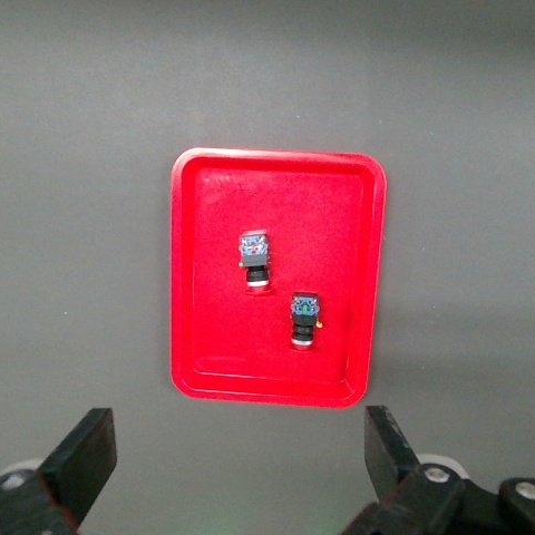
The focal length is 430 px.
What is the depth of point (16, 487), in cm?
10.3
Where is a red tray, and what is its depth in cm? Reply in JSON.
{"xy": [315, 201], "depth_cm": 55.8}
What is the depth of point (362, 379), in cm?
58.1
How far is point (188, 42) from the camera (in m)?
0.531
